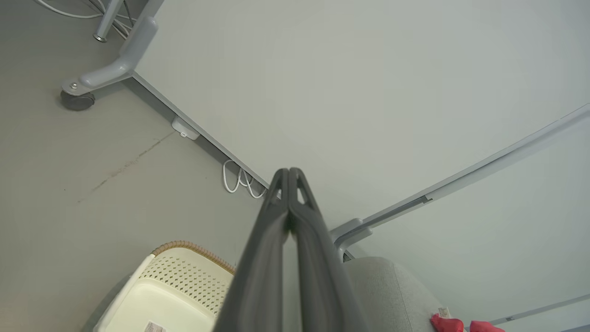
* **the spot at pixel <356, 115> depth (from camera):** 69.3 centimeters
* **depth excess of the spot at pixel <212, 113> over the spot at pixel <195, 20>:** 14.1 centimeters
* **depth at the spot at pixel <381, 146>:** 74.4 centimeters
* **the spot at pixel <472, 262> distance from lens:** 100.9 centimeters
* **the spot at pixel <69, 294> z-depth:** 37.1 centimeters
